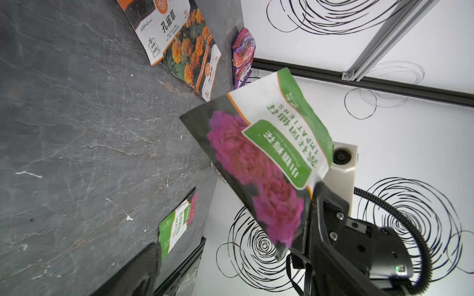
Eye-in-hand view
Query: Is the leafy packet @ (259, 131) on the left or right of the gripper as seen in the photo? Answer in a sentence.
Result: From the hand's current position, the leafy packet @ (259, 131) is to the right.
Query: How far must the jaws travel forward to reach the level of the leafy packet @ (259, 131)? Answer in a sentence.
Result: To be level with the leafy packet @ (259, 131), the gripper must still advance 5.1 cm.
